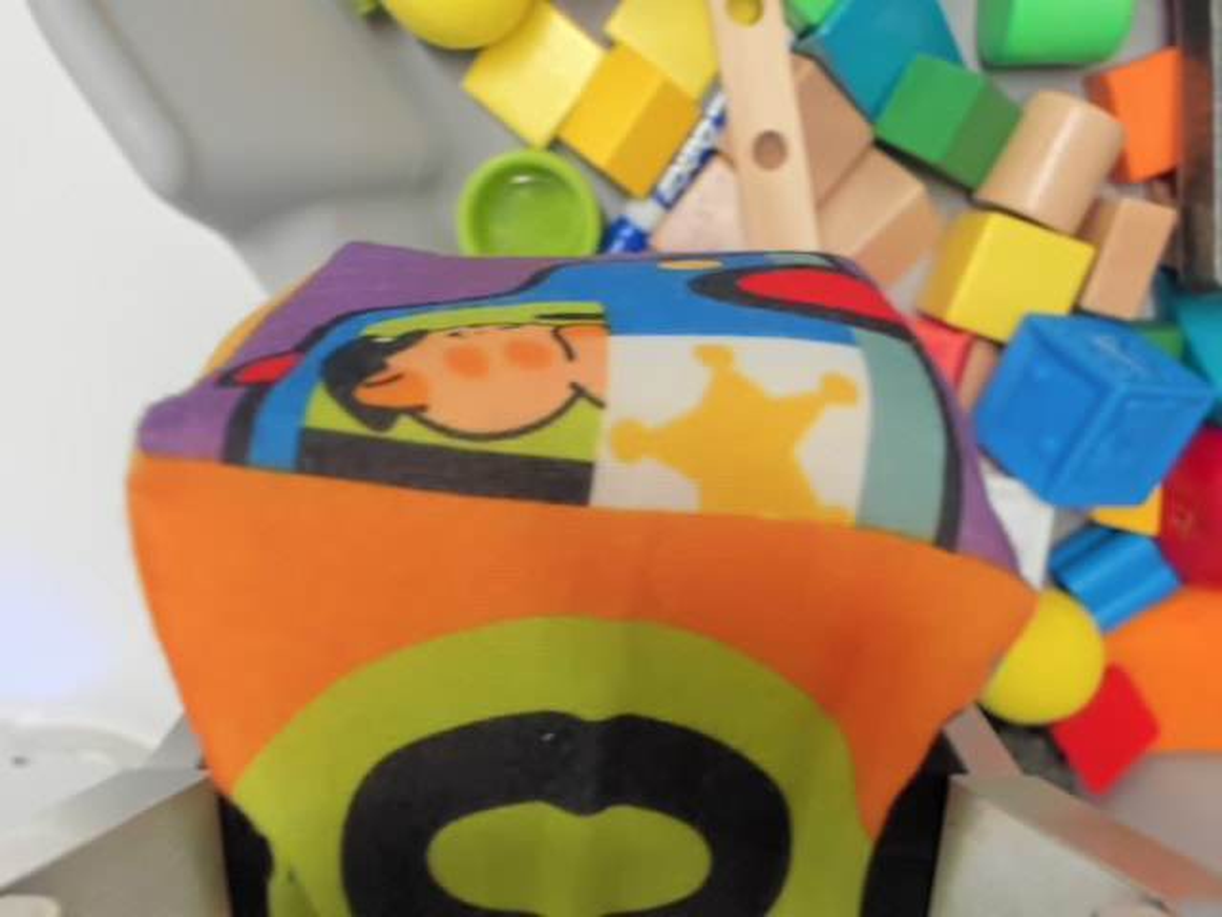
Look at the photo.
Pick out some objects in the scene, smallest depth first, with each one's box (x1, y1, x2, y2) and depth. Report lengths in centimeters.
- blue plastic block: [974, 315, 1214, 508], 35.4 cm
- blue plastic block: [796, 0, 962, 120], 35.6 cm
- green wooden block: [876, 55, 1022, 189], 36.0 cm
- red wooden block: [909, 317, 972, 388], 36.6 cm
- yellow wooden block: [559, 46, 701, 197], 36.7 cm
- yellow wooden block: [605, 0, 716, 99], 37.1 cm
- wooden cylinder: [976, 92, 1125, 235], 37.6 cm
- yellow wooden block: [462, 0, 603, 147], 37.8 cm
- yellow wooden block: [918, 210, 1096, 342], 38.2 cm
- blue marker: [603, 92, 727, 254], 40.0 cm
- green wooden block: [1134, 321, 1186, 361], 40.1 cm
- green plastic cup: [456, 149, 601, 256], 40.1 cm
- yellow ball: [981, 588, 1106, 726], 41.8 cm
- yellow wooden block: [1092, 487, 1163, 537], 41.9 cm
- blue plastic block: [1050, 527, 1180, 630], 43.1 cm
- red wooden block: [1052, 667, 1159, 793], 44.8 cm

